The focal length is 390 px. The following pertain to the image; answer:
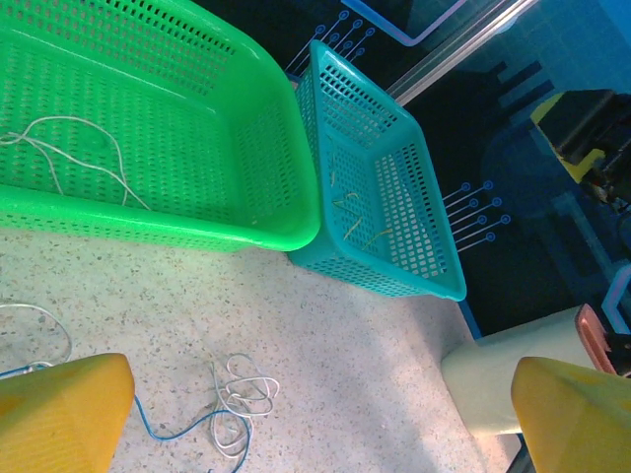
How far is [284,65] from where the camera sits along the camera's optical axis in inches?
26.39

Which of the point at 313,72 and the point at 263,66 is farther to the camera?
the point at 313,72

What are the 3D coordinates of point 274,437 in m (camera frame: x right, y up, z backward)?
(-0.037, -0.185, -0.350)

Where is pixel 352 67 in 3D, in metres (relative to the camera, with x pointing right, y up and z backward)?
(0.057, 0.258, -0.585)

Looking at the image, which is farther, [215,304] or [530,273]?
[530,273]

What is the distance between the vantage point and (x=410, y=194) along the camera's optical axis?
62.5 centimetres

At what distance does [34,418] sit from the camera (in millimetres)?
65

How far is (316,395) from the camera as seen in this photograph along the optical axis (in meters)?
0.404

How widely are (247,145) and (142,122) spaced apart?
11.6 centimetres

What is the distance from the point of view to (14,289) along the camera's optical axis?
0.871ft

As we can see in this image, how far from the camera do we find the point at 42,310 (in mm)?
270

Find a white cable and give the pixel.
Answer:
[69,148]

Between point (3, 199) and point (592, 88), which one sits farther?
point (592, 88)

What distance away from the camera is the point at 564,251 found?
65.4 cm

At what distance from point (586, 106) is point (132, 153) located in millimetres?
411

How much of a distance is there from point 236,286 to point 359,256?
5.10 inches

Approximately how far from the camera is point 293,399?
0.382 metres

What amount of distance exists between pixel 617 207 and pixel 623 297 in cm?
33.3
